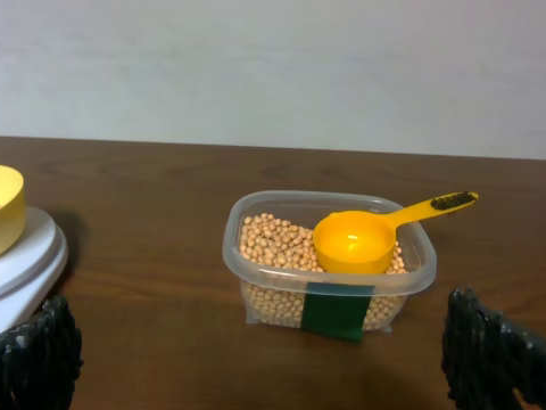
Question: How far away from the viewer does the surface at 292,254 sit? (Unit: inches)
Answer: Approximately 11.7 inches.

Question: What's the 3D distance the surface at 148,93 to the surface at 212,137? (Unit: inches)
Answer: 4.8 inches

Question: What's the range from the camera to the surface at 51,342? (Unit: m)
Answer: Maybe 0.080 metres.

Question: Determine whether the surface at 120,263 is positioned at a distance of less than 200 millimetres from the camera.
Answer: no

